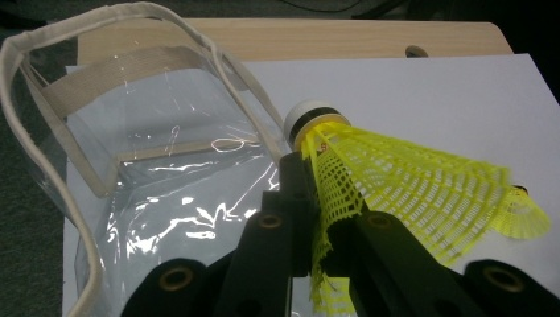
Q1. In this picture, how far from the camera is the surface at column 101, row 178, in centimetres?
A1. 25.8cm

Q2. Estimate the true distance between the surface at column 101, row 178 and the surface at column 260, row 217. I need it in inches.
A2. 9.5in

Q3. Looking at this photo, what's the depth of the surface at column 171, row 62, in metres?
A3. 0.260m

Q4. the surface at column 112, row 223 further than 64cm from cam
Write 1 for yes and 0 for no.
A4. 0

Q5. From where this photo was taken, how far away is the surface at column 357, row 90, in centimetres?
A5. 43.9cm

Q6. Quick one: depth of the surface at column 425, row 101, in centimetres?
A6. 46.5cm

